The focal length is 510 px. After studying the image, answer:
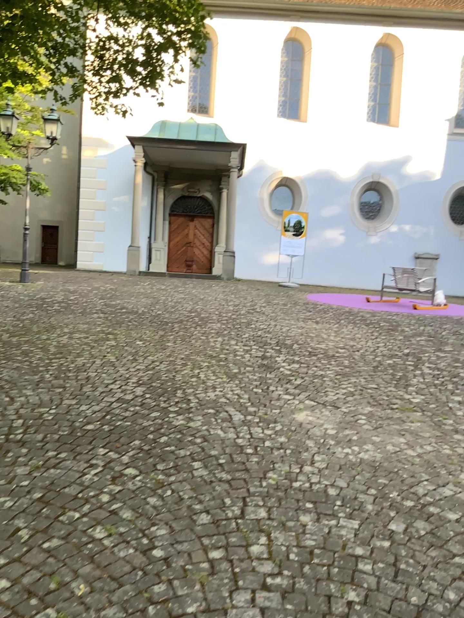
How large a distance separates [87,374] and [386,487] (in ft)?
9.34

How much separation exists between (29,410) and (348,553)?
8.08ft

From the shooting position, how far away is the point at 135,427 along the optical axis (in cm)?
347

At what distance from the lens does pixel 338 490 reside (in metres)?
2.74

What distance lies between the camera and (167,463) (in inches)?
116

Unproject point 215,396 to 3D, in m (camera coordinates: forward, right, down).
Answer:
(4.30, -0.13, 0.79)

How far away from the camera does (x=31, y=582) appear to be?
6.19 feet

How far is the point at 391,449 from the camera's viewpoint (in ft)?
11.0

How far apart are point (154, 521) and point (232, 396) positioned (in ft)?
6.74

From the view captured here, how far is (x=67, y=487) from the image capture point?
8.53 feet

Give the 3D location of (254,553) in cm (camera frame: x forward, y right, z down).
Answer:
(213, 9, 104)

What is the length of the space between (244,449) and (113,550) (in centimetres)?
126

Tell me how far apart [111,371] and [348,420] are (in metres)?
2.19

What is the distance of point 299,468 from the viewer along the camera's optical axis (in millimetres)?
2990

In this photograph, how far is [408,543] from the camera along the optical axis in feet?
7.40

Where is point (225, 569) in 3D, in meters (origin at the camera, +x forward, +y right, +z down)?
(2.02, -0.02, 1.05)

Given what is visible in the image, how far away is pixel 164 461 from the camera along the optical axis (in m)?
2.97
